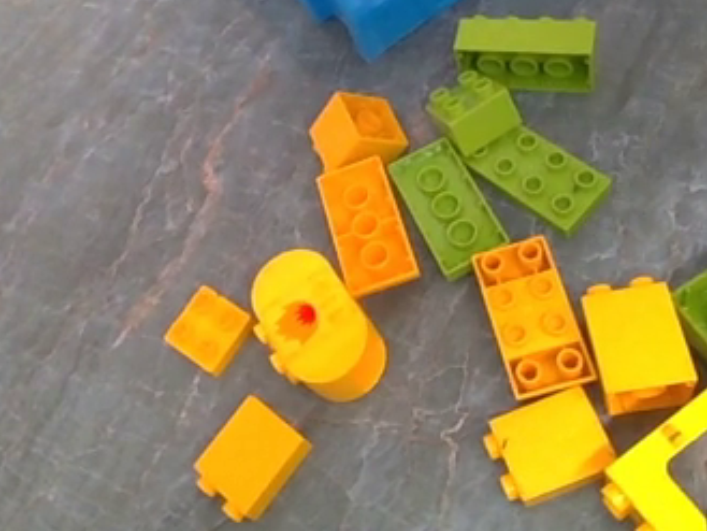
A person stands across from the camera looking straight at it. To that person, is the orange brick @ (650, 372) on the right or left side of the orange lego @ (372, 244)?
left
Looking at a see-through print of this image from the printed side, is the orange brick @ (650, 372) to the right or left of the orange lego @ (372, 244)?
right
